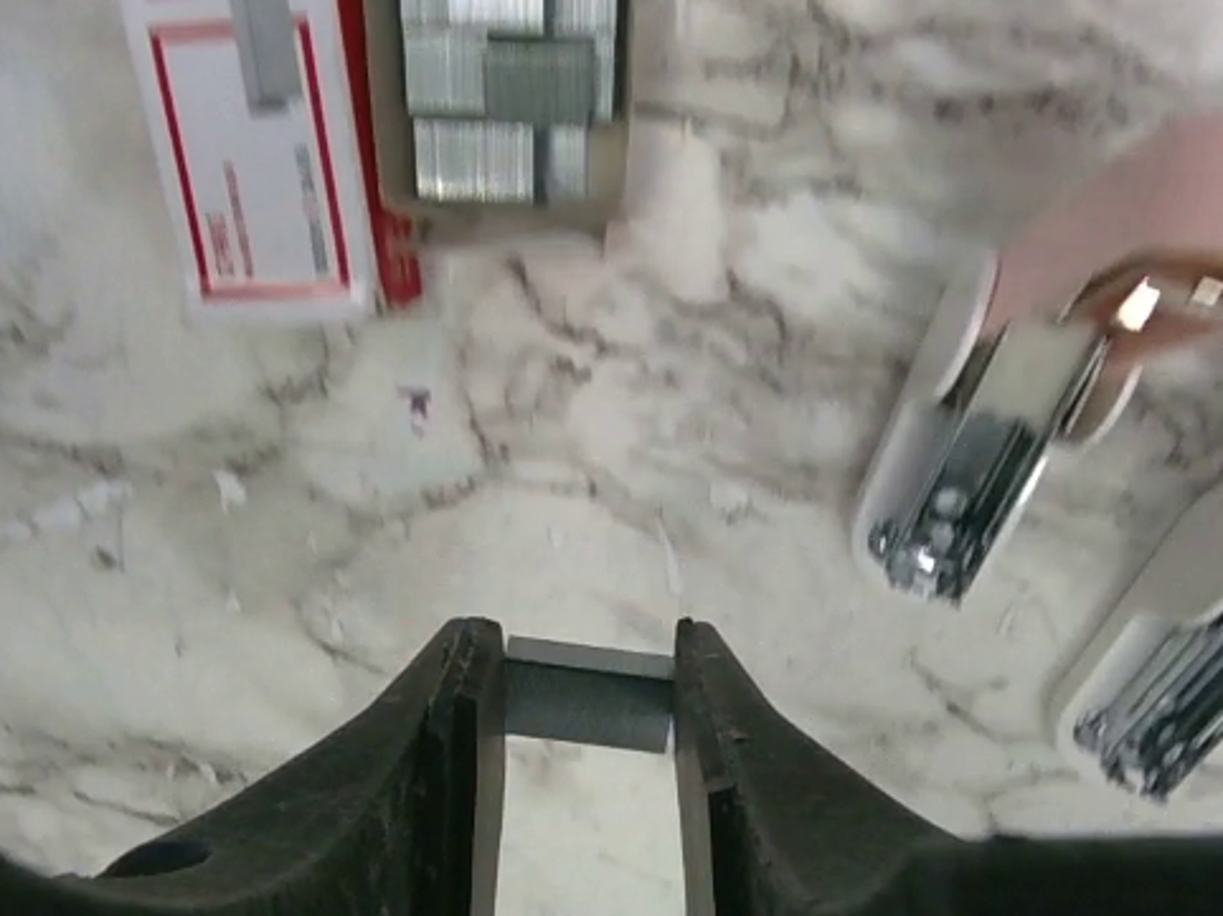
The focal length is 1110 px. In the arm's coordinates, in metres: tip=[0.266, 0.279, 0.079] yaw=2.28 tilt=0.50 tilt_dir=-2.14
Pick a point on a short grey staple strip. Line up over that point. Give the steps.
Short grey staple strip: pixel (589, 704)
Where the gripper would land: (655, 471)
Gap right in the image ≈ -0.002 m
Gap up in the image ≈ -0.016 m
Image right, in the arm's axes = (cos(yaw), sin(yaw)) = (cos(2.28), sin(2.28)) = (-0.651, 0.759)
Image up, in the arm's axes = (-sin(yaw), cos(yaw)) = (-0.759, -0.651)
Move = gap right · image right + gap up · image up = -0.002 · (-0.651, 0.759) + (-0.016) · (-0.759, -0.651) = (0.013, 0.009) m
Goal = tip + move = (0.266, 0.279) + (0.013, 0.009) = (0.279, 0.288) m
Length of the move = √(0.013² + 0.009²) = 0.016 m
Lined up to begin with (within 0.02 m)? 0.016 < 0.02, so yes
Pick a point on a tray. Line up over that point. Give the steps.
Tray: pixel (503, 41)
Where the gripper would land: (655, 471)
Gap right in the image ≈ -0.021 m
Gap up in the image ≈ 0.075 m
Image right, in the arm's axes = (cos(yaw), sin(yaw)) = (cos(2.28), sin(2.28)) = (-0.651, 0.759)
Image up, in the arm's axes = (-sin(yaw), cos(yaw)) = (-0.759, -0.651)
Move = gap right · image right + gap up · image up = -0.021 · (-0.651, 0.759) + 0.075 · (-0.759, -0.651) = (-0.043, -0.065) m
Goal = tip + move = (0.266, 0.279) + (-0.043, -0.065) = (0.223, 0.214) m
Length of the move = √((-0.043)² + (-0.065)²) = 0.078 m
Lined up to begin with (within 0.02 m)? 0.078 ≥ 0.02, so no
